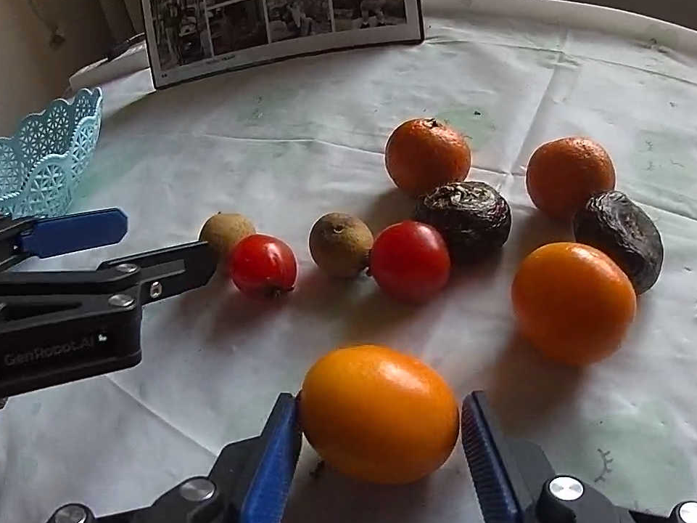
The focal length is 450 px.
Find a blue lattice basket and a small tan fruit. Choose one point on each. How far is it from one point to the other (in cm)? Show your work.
Blue lattice basket: at (37, 165), depth ≈ 19.6 cm
Small tan fruit: at (339, 238), depth ≈ 16.6 cm
Difference in the image plane ≈ 19.3 cm
Depth difference = 19.6 - 16.6 = 3.0 cm
Distance = √(difference in the image plane² + depth difference²) = √(19.3² + 3.0²) = 19.5 cm
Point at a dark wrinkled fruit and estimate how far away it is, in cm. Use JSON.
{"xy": [613, 225], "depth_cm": 13.9}
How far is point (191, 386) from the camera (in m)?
0.16
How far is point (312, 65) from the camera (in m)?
0.35
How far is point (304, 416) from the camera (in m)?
0.11
